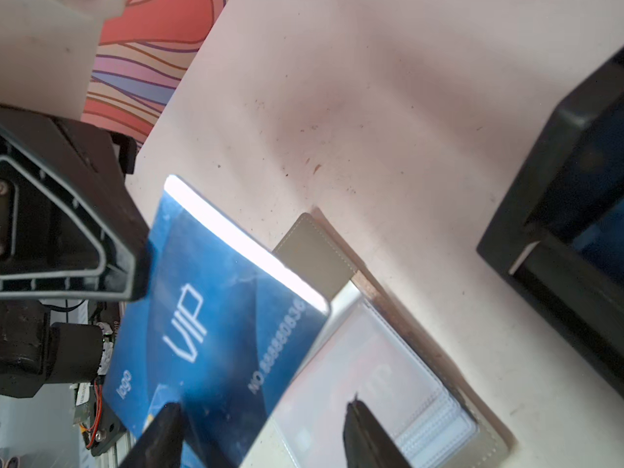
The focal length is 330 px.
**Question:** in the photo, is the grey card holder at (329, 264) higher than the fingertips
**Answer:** yes

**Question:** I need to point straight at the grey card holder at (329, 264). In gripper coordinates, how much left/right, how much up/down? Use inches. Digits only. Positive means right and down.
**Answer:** [1.8, 1.1]

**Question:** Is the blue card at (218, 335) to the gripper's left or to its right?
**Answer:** left

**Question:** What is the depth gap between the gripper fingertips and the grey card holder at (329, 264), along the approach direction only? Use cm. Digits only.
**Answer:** 12.2

